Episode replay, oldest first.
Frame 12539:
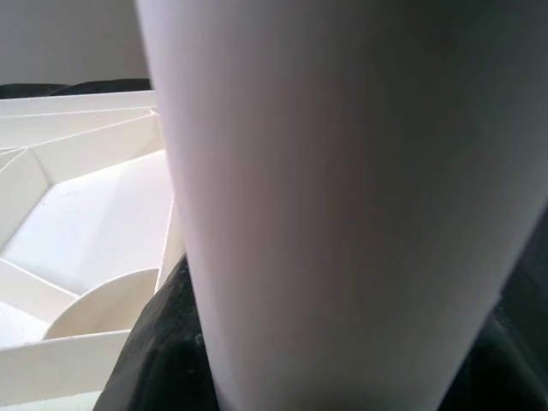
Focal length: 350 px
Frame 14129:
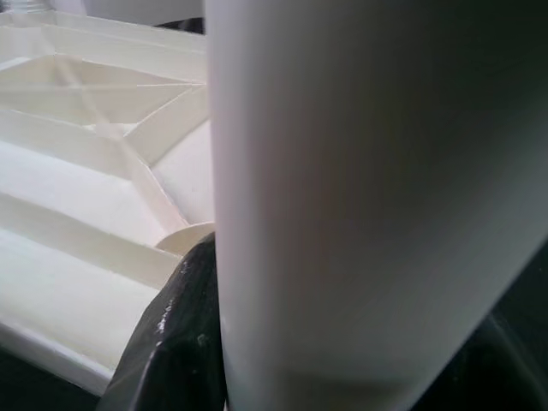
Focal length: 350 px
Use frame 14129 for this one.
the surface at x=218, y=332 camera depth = 0.06 m
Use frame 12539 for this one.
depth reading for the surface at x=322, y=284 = 0.06 m
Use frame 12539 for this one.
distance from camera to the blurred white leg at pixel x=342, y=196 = 0.05 m
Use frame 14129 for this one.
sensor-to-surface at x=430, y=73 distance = 0.04 m
